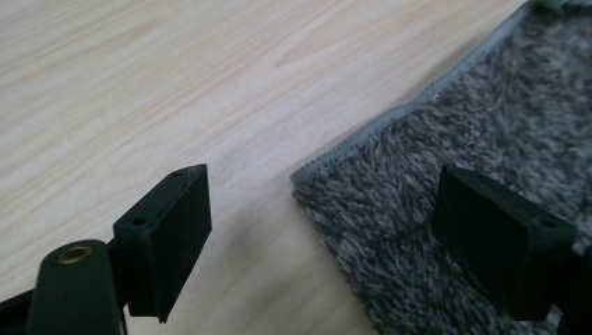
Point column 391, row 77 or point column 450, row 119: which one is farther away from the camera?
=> Point column 391, row 77.
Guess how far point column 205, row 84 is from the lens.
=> 0.138 m.
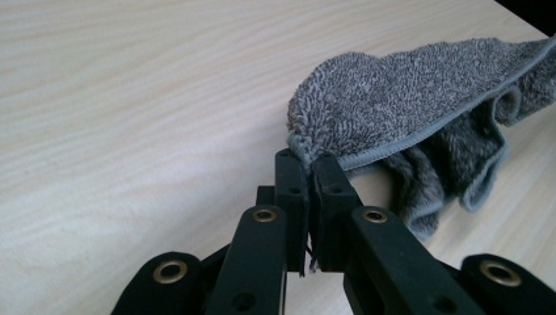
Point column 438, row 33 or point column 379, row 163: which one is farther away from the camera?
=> Point column 438, row 33.
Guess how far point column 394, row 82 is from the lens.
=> 0.165 m.
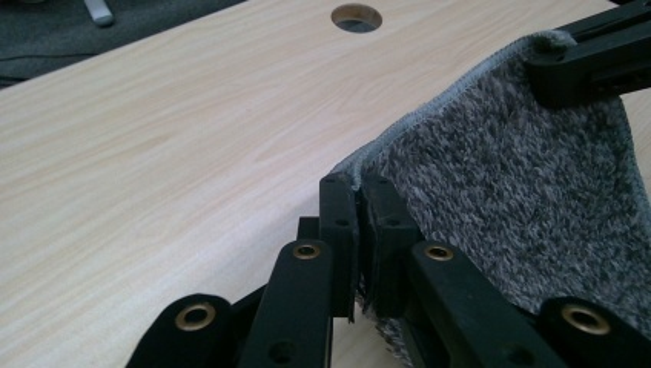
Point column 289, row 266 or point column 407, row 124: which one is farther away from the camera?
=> Point column 407, row 124.
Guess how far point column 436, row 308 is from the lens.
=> 0.060 m.
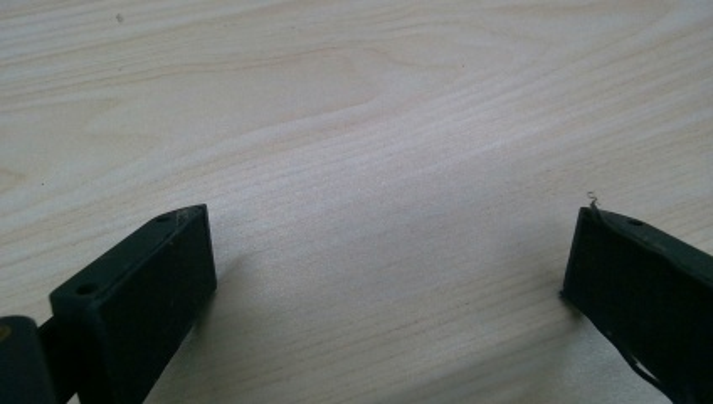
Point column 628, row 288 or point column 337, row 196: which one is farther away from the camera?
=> Point column 337, row 196.
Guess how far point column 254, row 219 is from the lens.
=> 0.110 m.
